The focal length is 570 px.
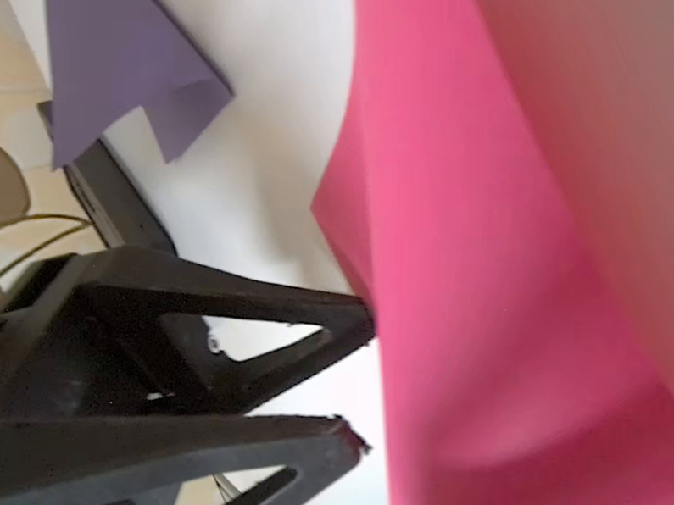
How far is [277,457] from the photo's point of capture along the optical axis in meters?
0.15

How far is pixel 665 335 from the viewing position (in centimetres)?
8.0

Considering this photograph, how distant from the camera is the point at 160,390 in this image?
8.08 inches

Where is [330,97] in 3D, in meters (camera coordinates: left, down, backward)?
(0.000, -0.035, -0.147)

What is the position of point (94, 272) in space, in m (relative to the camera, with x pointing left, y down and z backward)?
(0.063, 0.006, -0.191)

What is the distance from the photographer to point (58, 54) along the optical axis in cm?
31.9

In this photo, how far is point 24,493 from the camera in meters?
0.14

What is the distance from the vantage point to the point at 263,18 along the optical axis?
16.3 centimetres

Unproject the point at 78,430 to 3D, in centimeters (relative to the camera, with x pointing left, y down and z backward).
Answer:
(5.3, 3.7, -15.2)

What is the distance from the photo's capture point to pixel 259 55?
0.571ft

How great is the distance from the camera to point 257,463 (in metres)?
0.15

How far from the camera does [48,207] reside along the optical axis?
0.83 m
